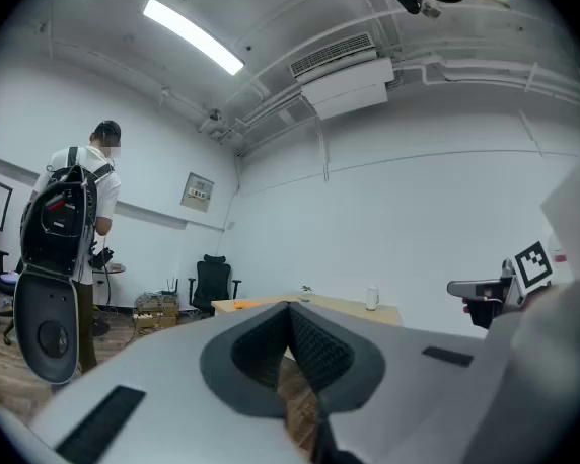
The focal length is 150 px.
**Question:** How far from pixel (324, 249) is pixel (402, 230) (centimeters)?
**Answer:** I get 74.8 cm.

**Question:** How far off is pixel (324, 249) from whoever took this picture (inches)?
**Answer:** Depth: 61.1 in.

